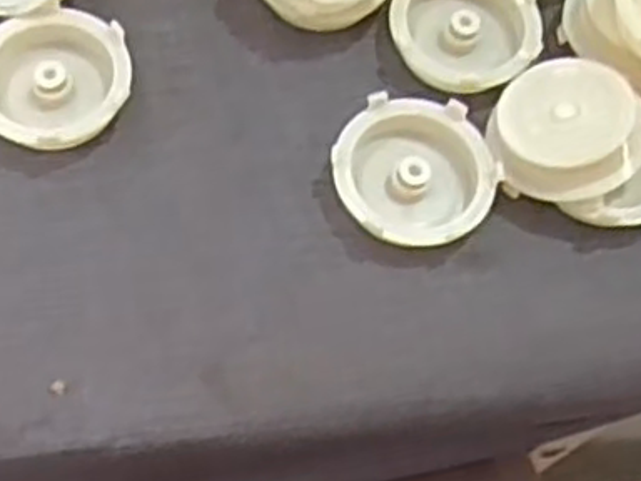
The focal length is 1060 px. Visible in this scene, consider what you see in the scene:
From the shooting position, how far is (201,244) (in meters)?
0.38

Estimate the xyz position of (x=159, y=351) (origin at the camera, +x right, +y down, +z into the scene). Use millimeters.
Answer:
(-55, 38, 362)

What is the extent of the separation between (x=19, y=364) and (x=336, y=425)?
10.9 centimetres

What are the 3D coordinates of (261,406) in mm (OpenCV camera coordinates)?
(-20, 56, 359)

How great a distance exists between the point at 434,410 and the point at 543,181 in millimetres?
93

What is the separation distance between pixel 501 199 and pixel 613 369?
72mm

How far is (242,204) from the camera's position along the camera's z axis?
0.39 metres

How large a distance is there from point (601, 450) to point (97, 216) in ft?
2.56

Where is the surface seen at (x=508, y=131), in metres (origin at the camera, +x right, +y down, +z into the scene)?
(0.069, -0.040, 0.393)

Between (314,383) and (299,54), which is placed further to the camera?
(299,54)

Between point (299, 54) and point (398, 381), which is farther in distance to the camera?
point (299, 54)

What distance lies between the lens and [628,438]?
1.05m

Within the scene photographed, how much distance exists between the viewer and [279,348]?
1.204 ft

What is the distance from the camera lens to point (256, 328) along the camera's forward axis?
36.9 centimetres

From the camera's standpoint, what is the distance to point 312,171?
397 millimetres

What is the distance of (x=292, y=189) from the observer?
39.4cm

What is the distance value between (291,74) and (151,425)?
0.15 metres

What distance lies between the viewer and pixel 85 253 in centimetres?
37.4

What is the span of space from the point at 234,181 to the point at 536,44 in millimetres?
131

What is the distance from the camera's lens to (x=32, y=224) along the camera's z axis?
0.38 metres
